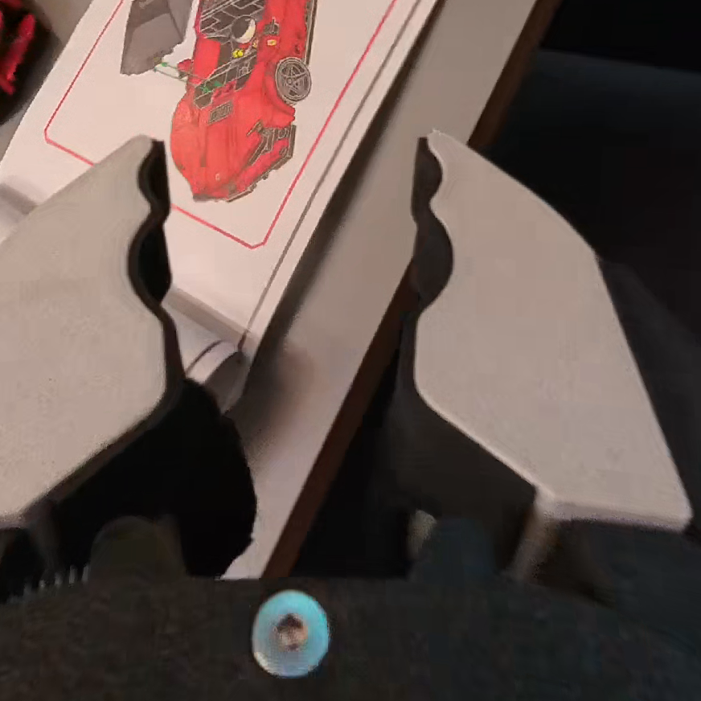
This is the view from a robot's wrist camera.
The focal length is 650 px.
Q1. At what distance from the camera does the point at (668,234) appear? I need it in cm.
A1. 28.5 centimeters

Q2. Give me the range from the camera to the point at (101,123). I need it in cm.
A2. 20.9 centimeters

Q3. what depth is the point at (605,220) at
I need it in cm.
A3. 29.2 centimeters

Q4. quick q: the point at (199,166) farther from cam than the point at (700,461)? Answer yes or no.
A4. Yes

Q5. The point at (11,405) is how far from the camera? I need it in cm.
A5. 7.3 centimeters

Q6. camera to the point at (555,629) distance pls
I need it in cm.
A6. 5.9 centimeters

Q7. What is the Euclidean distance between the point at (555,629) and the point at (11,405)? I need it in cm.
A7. 5.7 centimeters

